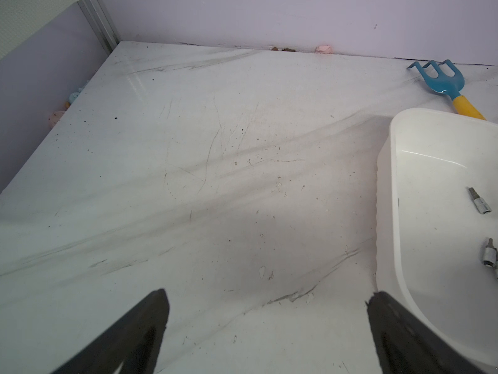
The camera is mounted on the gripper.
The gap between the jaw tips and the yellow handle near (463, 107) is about 43.3 centimetres.
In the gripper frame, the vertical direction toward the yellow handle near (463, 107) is up.
